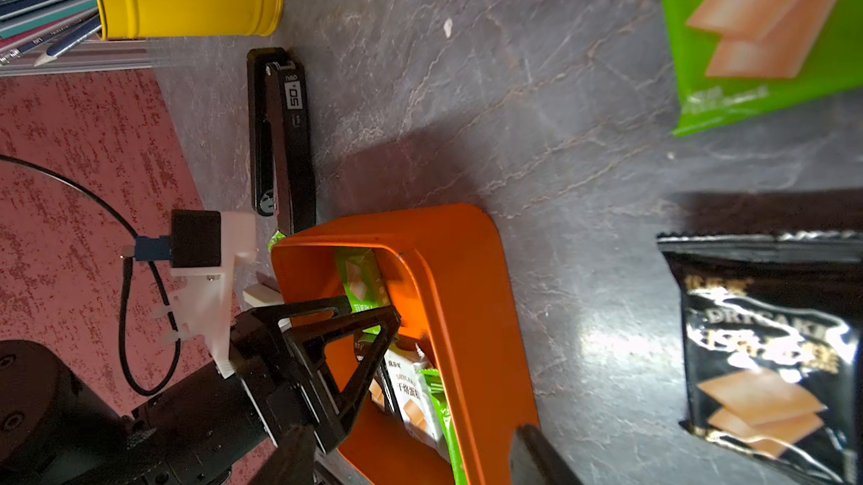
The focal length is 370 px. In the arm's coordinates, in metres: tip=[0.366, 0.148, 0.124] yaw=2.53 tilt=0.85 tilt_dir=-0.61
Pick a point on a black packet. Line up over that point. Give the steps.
Black packet: pixel (779, 295)
Where the gripper would land: (606, 282)
Gap right in the picture ≈ 0.050 m
Gap up in the picture ≈ 0.026 m (measured parallel to the ground, though from here the point appears below the landing spot)
Picture right, in the arm's axes = (cos(yaw), sin(yaw)) = (cos(2.53), sin(2.53)) = (-0.819, 0.574)
Picture up, in the arm's axes = (-sin(yaw), cos(yaw)) = (-0.574, -0.819)
Move = gap right × picture right + gap up × picture up = 0.050 × (-0.819, 0.574) + 0.026 × (-0.574, -0.819) = (-0.056, 0.007) m
Goal = tip + move = (0.366, 0.148) + (-0.056, 0.007) = (0.310, 0.155) m
Distance to move = √((-0.056)² + 0.007²) = 0.056 m
Lined up already (within 0.02 m)? 0.056 ≥ 0.02, so no
